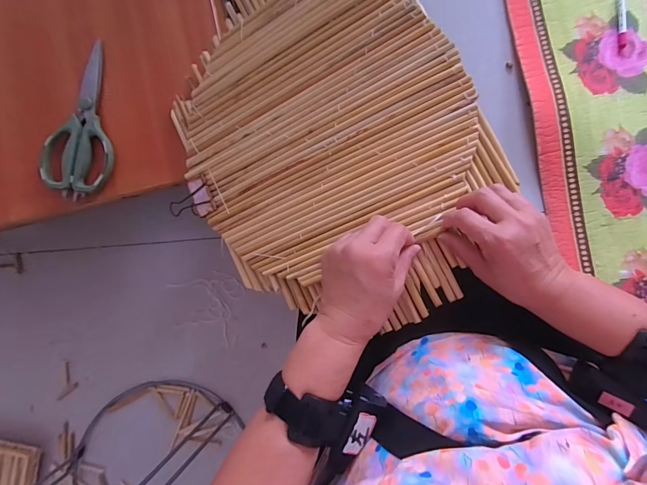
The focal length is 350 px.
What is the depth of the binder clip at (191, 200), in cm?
45.5
